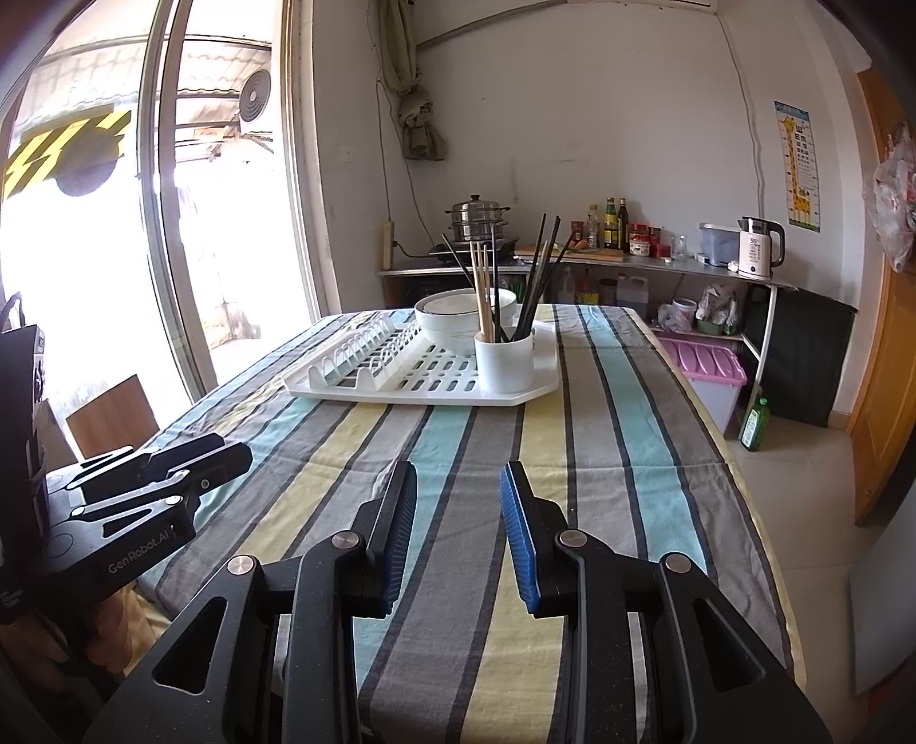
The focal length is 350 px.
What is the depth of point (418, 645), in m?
0.165
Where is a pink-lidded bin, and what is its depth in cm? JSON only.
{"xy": [714, 370], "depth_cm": 116.0}
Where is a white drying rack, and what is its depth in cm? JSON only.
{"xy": [389, 365], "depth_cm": 48.3}
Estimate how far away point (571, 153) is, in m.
1.407
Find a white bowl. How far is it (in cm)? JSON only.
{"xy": [446, 316], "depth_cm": 46.9}
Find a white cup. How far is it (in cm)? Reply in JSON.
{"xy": [504, 365], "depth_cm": 38.7}
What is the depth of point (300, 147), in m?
1.117
